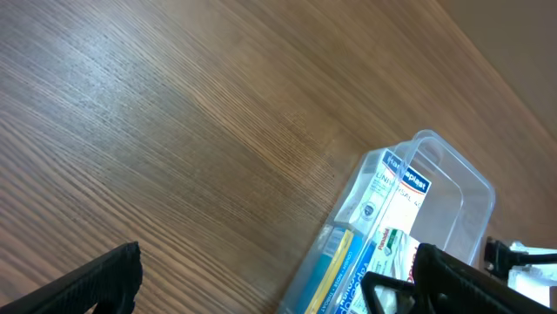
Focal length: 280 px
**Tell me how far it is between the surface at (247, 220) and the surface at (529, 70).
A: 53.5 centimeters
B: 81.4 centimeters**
A: 53.5 centimeters

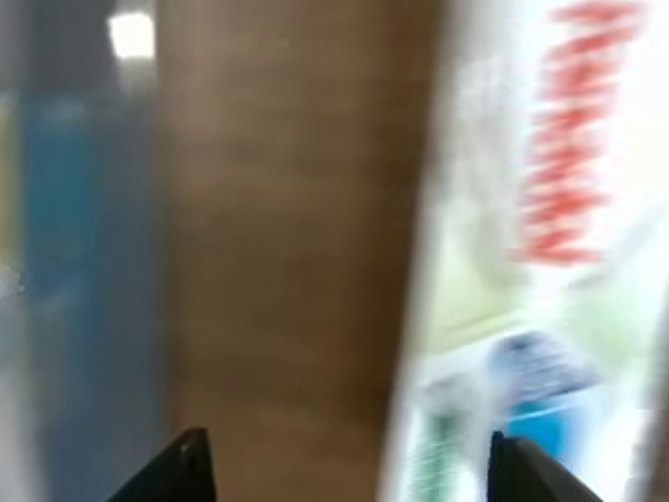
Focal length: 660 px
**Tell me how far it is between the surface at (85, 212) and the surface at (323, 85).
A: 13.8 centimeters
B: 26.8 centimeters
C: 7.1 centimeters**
C: 7.1 centimeters

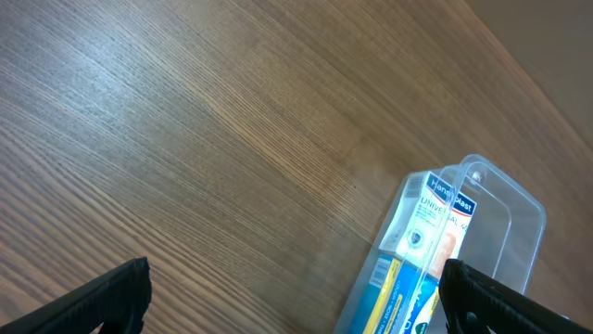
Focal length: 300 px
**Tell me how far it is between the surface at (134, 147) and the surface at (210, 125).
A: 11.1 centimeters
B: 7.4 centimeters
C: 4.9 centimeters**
B: 7.4 centimeters

